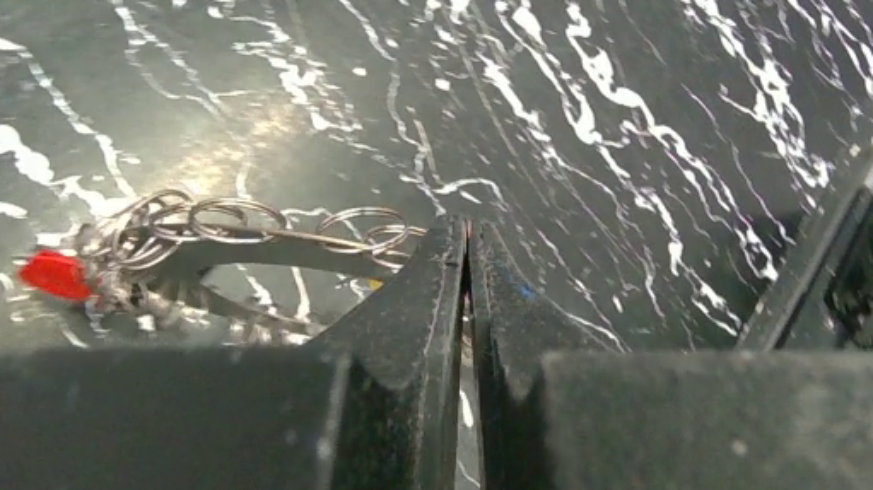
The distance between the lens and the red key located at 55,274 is 10in.
